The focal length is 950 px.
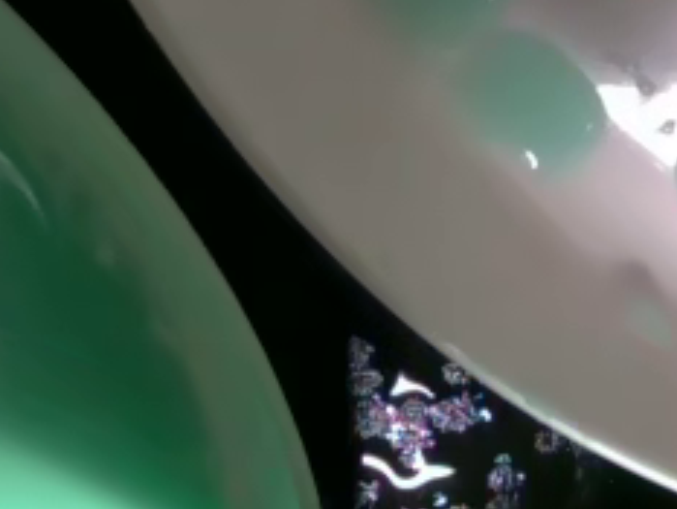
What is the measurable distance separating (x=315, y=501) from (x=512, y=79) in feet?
0.150

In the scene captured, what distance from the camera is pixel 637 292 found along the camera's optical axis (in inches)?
3.45

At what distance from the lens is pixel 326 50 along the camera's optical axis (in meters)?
0.079

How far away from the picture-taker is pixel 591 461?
10.0cm

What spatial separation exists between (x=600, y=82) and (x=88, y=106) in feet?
0.144

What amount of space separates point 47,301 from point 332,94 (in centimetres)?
3.4

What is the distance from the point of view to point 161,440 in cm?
9.3

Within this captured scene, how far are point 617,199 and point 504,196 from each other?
10 mm

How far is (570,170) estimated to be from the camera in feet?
0.277

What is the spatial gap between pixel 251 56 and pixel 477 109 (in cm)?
2.0

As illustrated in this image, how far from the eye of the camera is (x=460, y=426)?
9.7 centimetres

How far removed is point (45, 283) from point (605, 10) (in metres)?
0.056

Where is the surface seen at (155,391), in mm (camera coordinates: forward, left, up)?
(92, 18, -13)

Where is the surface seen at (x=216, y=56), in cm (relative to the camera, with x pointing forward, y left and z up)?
(7.9, 1.0, 1.6)

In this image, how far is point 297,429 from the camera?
0.095 meters

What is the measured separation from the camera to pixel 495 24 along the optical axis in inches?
3.12

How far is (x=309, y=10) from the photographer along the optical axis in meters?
0.078

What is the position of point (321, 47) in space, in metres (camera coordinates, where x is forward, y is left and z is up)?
(0.079, 0.002, 0.017)
